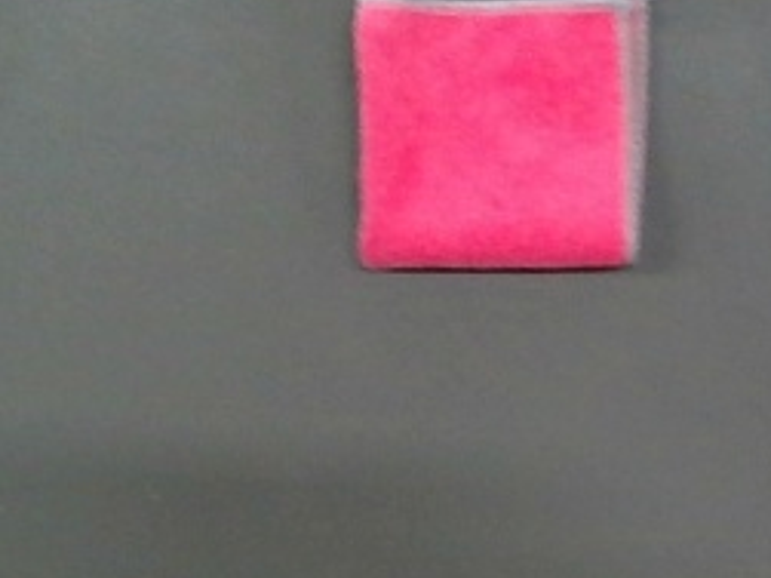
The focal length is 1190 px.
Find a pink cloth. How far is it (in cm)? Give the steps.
Pixel: (499, 133)
Edge pixels: (357, 122), (646, 122)
Apparent size = 646 - 357 = 289 px
Real size ≈ 12.4 cm
Distance = focal length · real size / apparent size = 1190 · 12.4 / 289 = 51.1 cm
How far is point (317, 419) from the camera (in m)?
0.560
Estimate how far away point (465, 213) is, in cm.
51.5
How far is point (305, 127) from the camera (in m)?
0.530
